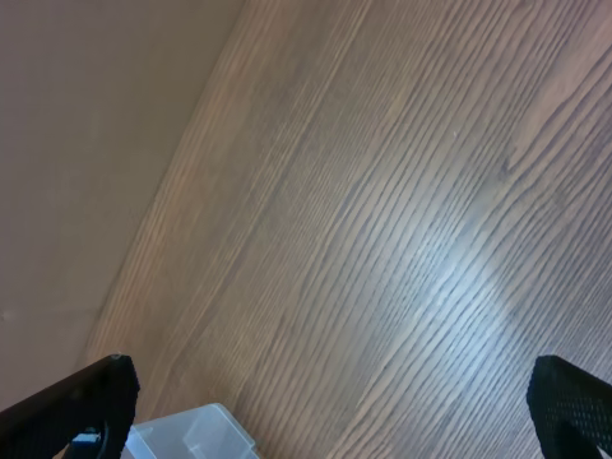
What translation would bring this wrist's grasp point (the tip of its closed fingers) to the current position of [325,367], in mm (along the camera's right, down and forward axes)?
(17, 110, 337)

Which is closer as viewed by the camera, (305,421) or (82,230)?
(305,421)

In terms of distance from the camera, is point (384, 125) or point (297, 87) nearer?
point (384, 125)

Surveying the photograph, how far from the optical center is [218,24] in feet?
1.68

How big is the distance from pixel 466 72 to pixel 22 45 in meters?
0.40

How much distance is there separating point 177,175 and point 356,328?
0.31m

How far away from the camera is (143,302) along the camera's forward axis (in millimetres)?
568

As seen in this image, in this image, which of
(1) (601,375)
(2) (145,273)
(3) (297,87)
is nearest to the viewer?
(1) (601,375)

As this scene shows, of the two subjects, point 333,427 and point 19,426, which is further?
point 333,427

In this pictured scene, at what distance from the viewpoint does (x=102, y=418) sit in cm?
8.6

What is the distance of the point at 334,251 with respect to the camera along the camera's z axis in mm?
435

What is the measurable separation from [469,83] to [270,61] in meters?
0.23

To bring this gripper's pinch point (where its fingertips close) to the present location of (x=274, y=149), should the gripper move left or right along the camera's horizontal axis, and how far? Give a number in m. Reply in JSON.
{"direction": "left", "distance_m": 0.040}

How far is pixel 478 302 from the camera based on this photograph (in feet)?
1.19

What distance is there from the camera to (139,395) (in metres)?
0.56

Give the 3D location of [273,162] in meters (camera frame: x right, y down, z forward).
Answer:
(-0.037, -0.077, 0.481)

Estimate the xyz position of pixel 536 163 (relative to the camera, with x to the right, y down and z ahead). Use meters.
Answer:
(0.200, -0.057, 0.348)

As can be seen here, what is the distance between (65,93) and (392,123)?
330mm

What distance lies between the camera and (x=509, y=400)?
34.6 centimetres

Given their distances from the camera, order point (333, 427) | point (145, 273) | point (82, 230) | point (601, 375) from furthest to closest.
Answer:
1. point (145, 273)
2. point (82, 230)
3. point (333, 427)
4. point (601, 375)

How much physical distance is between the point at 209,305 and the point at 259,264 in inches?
3.46

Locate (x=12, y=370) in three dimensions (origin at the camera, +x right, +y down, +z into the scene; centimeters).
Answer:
(-37.8, 18.2, 54.8)

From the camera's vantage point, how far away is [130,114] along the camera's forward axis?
0.49 m

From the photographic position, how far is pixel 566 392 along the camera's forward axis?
0.256 ft

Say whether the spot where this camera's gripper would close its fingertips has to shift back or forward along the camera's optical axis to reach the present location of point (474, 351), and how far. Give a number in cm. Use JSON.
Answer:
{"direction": "forward", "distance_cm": 26.7}

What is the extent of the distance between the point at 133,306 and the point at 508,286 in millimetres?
473

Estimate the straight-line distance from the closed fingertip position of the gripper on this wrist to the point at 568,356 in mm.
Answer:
321
